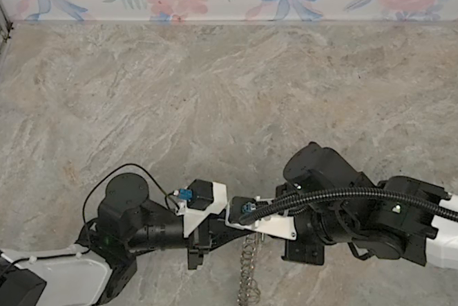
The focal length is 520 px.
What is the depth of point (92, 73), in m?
1.14
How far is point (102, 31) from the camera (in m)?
1.22
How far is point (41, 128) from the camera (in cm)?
105.4
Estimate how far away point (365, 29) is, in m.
1.24
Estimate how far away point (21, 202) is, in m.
0.95
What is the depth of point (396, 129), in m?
1.05
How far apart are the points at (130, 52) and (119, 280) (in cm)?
60.8
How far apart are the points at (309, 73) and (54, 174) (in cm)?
57.2
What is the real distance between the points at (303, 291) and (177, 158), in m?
0.33
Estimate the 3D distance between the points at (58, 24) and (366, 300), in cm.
88.6
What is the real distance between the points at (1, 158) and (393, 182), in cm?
75.4
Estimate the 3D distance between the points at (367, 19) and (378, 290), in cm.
64.8
